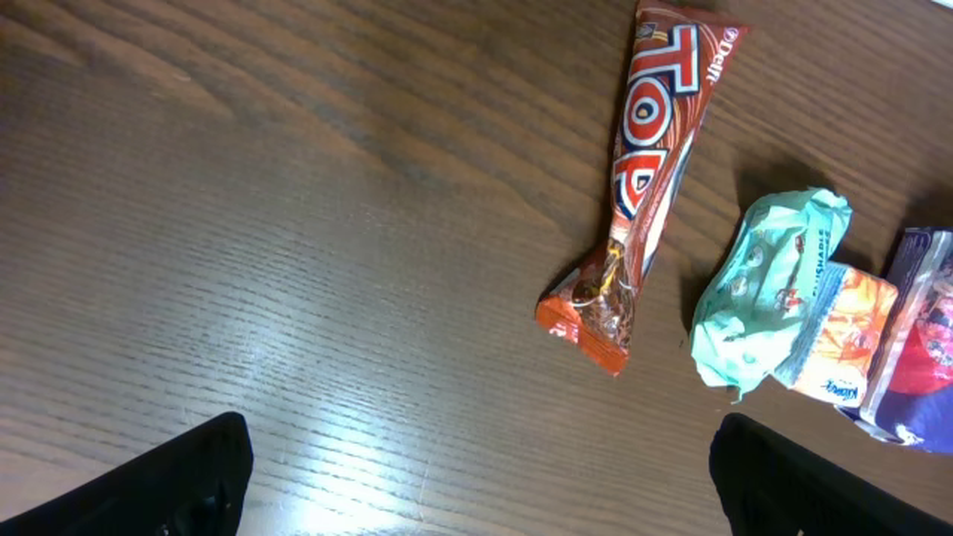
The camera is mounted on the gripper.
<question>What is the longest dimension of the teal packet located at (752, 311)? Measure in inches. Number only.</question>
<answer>4.3</answer>
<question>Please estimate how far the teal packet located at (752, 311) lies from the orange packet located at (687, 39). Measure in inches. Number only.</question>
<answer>5.3</answer>
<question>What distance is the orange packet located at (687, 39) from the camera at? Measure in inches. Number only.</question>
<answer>8.5</answer>
